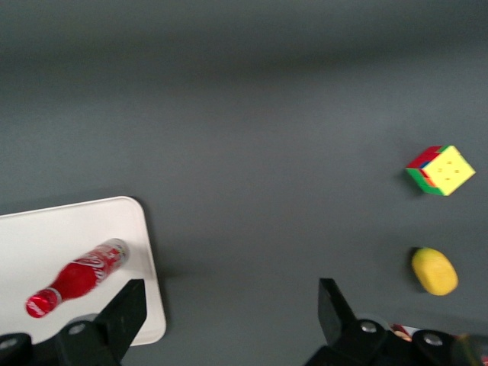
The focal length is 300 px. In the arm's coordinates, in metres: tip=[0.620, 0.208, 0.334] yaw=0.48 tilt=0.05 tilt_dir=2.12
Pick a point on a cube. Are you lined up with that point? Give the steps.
Cube: at (441, 169)
Going straight down, the gripper lands at: (243, 199)
Gap right in the image ~ 0.301 m
Gap up in the image ~ 0.048 m
Image right, in the arm's axes = (cos(yaw), sin(yaw)) = (cos(0.48), sin(0.48)) = (0.887, 0.462)
Image up, in the arm's axes = (-sin(yaw), cos(yaw)) = (-0.462, 0.887)
Move = gap right * image right + gap up * image up = 0.301 * (0.887, 0.462) + 0.048 * (-0.462, 0.887) = (0.245, 0.182) m
Target = tip + move = (0.620, 0.208) + (0.245, 0.182) = (0.865, 0.390) m
Distance to move = sqrt(0.245**2 + 0.182**2) = 0.305 m
Lined up (within 0.02 m)? 0.305 >= 0.02, so no
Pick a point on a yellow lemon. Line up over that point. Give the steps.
Yellow lemon: at (435, 270)
Going straight down, the gripper lands at: (243, 199)
Gap right in the image ~ 0.305 m
Gap up in the image ~ -0.113 m
Image right, in the arm's axes = (cos(yaw), sin(yaw)) = (cos(0.48), sin(0.48)) = (0.887, 0.462)
Image up, in the arm's axes = (-sin(yaw), cos(yaw)) = (-0.462, 0.887)
Move = gap right * image right + gap up * image up = 0.305 * (0.887, 0.462) + (-0.113) * (-0.462, 0.887) = (0.323, 0.041) m
Target = tip + move = (0.620, 0.208) + (0.323, 0.041) = (0.943, 0.249) m
Distance to move = sqrt(0.323**2 + 0.041**2) = 0.326 m
Lined up before moving (within 0.02 m)? 0.326 >= 0.02, so no
